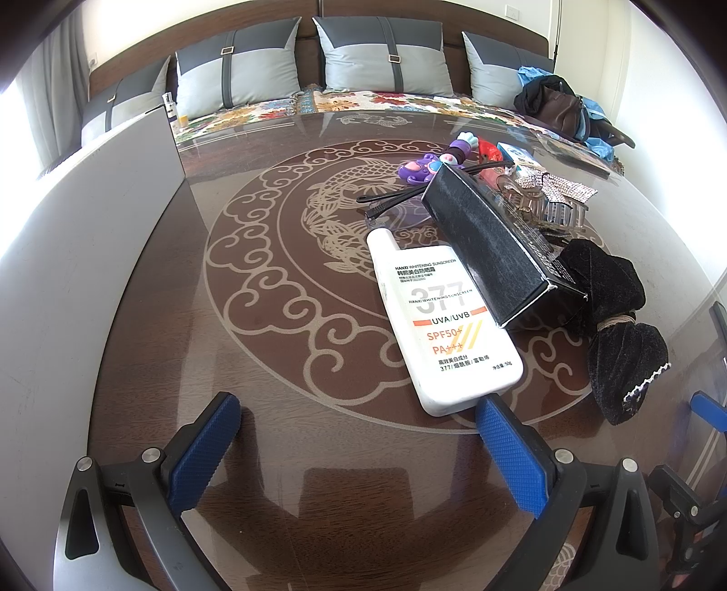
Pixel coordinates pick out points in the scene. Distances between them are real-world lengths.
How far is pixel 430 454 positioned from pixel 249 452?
0.074m

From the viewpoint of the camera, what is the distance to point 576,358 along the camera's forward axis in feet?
0.408

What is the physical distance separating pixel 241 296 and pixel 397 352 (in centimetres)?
9.1

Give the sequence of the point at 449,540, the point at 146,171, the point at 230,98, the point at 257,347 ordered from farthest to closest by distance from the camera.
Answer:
the point at 230,98, the point at 146,171, the point at 257,347, the point at 449,540

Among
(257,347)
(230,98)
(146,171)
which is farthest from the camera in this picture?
(230,98)

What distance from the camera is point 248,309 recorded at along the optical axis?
0.144 metres

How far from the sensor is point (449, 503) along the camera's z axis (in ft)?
0.292

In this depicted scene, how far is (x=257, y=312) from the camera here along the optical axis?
14.3cm

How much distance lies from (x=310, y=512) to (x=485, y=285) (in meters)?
0.122

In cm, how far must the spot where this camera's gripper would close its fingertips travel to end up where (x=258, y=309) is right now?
6.6

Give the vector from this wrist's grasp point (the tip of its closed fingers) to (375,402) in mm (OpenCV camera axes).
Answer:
(8, 2, -15)

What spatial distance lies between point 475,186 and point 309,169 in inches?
6.76

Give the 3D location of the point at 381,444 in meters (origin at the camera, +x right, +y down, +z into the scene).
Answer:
(0.010, 0.052, 0.105)

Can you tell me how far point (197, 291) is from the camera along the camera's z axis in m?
0.152

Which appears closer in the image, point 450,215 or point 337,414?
point 337,414

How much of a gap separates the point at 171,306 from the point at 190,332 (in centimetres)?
2.9

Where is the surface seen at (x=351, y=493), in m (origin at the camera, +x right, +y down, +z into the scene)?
(-0.002, 0.068, 0.093)

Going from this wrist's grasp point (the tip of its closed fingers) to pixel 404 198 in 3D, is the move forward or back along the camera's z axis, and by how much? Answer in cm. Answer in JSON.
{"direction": "forward", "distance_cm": 4.0}

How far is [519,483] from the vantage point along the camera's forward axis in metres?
0.066

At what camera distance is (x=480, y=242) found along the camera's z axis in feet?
0.396

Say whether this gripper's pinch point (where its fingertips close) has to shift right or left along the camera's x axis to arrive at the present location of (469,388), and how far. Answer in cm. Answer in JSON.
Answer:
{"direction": "right", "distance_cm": 4.4}

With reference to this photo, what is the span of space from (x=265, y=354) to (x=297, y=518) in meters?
0.076

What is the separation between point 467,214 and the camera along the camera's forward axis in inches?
5.05

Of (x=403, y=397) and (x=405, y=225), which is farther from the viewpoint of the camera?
(x=405, y=225)

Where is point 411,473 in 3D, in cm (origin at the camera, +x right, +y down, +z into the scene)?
(2.2, 6.2, 9.8)

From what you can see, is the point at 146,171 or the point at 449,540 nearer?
the point at 449,540

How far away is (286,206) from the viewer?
203 millimetres
